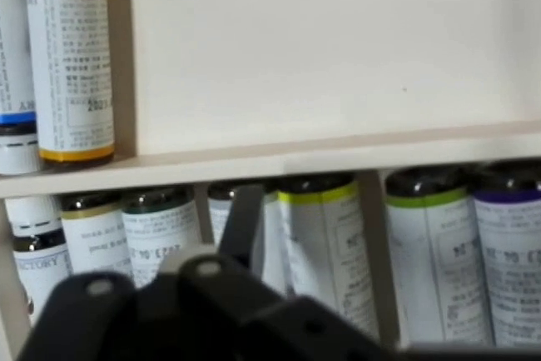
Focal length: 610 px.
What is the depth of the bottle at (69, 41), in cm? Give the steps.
Physical span ≈ 2.4 cm
Opposite edges: (31, 44), (108, 39)
Span in the image = √((108 - 31)² + (44 - 39)²) = 77 px
Depth = focal length × physical span / span in the image = 610 × 2.4 / 77 = 19.0 cm
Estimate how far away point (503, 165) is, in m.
0.168
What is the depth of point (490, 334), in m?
0.175
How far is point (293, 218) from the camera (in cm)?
18.3
